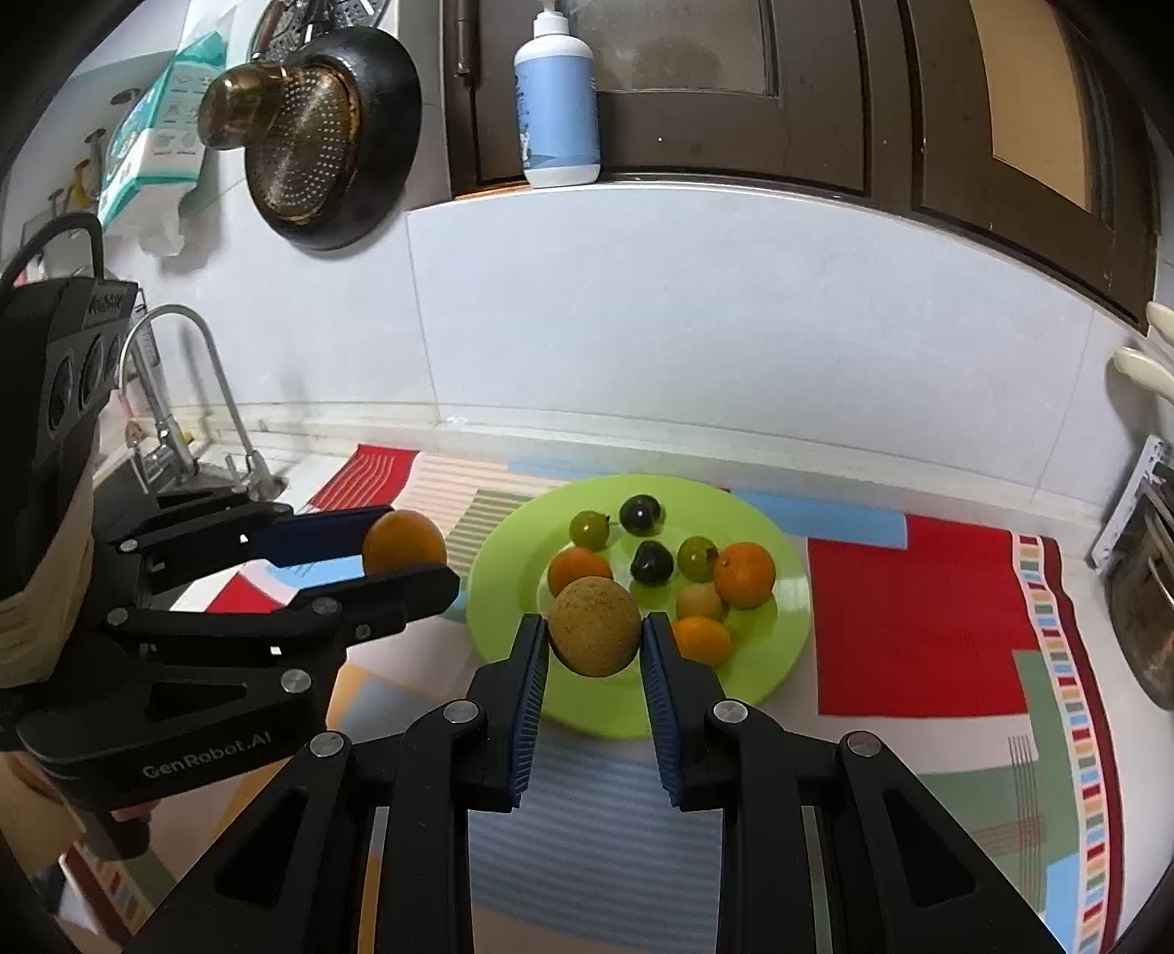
Question: To help someone find the yellowish fruit seen at (695, 601), should I tell them to look left of the tap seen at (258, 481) in the image?
Answer: no

Question: Turn this picture upside down. Is the orange seen at (743, 571) then on the right or left of the tap?
Answer: left

Question: A rangefinder aimed at the tap accidentally measured the yellowish fruit seen at (695, 601) instead. Is the resulting reading for the tap too low or too high?
Answer: too low

Question: If I tell someone to run a cable straight from the camera to one object, which needs less cable, the tan speckled fruit seen at (593, 621) or the tap?
Answer: the tan speckled fruit

